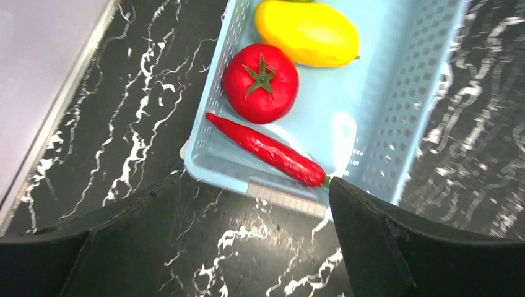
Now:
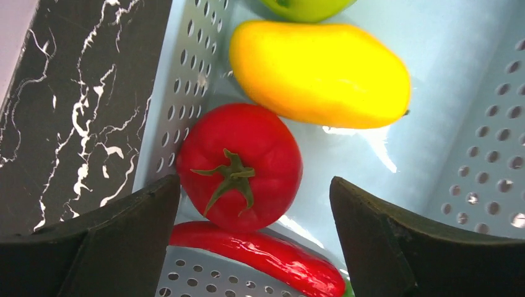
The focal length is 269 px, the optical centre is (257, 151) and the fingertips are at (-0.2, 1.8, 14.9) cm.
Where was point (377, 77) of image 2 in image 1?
[339, 31]
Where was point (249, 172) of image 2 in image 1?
[270, 75]
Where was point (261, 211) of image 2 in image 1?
[275, 104]
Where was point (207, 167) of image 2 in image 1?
[245, 76]
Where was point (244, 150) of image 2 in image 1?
[267, 65]
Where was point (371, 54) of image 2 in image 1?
[335, 18]
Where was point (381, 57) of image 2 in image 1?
[341, 21]
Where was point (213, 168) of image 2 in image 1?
[249, 75]
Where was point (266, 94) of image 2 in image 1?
[278, 39]
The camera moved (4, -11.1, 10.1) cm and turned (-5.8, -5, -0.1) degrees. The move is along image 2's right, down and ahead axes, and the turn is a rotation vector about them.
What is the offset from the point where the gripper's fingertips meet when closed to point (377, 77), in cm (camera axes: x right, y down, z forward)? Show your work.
Same point in image 1: (339, 31)
Lens distortion: small
With the camera's turn undone = (339, 31) rotated by (5.8, 5, 0.1) degrees = (371, -8)
Shift in y = -8 - 77 = -85 px
Pixels from centre = -8 - 151 = -159 px
Depth = (focal length · move down - pixels from centre · move ahead) / shift = (269 · (-11.1) - (-159) · 10.1) / (-85) = (-2985.9 - (-1605.9)) / (-85) = -1380 / (-85) = 16.2 cm
Right of the camera = (x - centre x) · depth / focal length = (377 - 257) · 16.2 / 269 = 7.2 cm
Down from the camera = (y - centre y) · depth / focal length = (77 - 151) · 16.2 / 269 = -4.5 cm
Offset = (right, down, depth) - fingertips = (7.2, -4.5, 16.2) - (-0.2, 1.8, 14.9) = (7.4, -6.3, 1.3) cm
Would closing now pinch that exact spot? no
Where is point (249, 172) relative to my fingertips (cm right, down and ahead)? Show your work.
Same point in image 1: (270, 75)
Lens distortion: small
With the camera's turn undone = (270, 75) rotated by (5.8, 5, 0.1) degrees = (295, 44)
Shift in y = 44 - 172 = -128 px
Pixels from centre = 44 - 151 = -107 px
Depth = (focal length · move down - pixels from centre · move ahead) / shift = (269 · (-11.1) - (-107) · 10.1) / (-128) = (-2985.9 - (-1080.7)) / (-128) = -1905.2 / (-128) = 14.9 cm
Right of the camera = (x - centre x) · depth / focal length = (249 - 257) · 14.9 / 269 = -0.4 cm
Down from the camera = (y - centre y) · depth / focal length = (172 - 151) · 14.9 / 269 = 1.2 cm
Offset = (right, down, depth) - fingertips = (-0.4, 1.2, 14.9) - (-0.2, 1.8, 14.9) = (-0.2, -0.6, 0.0) cm
Would closing now pinch that exact spot? yes
